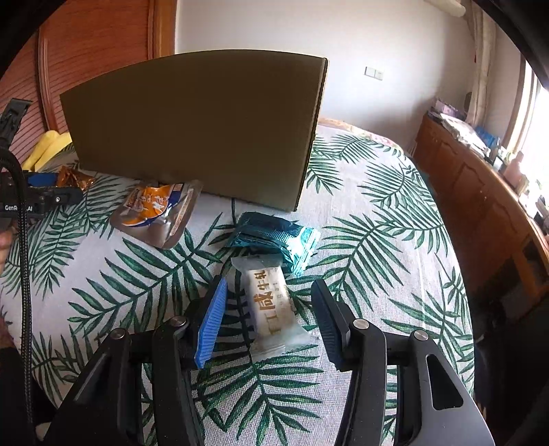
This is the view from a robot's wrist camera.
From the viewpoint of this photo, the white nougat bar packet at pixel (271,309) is 105 mm away.
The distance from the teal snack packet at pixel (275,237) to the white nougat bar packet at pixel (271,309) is 47 mm.
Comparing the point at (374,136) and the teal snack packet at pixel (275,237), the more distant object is the point at (374,136).
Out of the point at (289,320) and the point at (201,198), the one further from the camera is the point at (201,198).
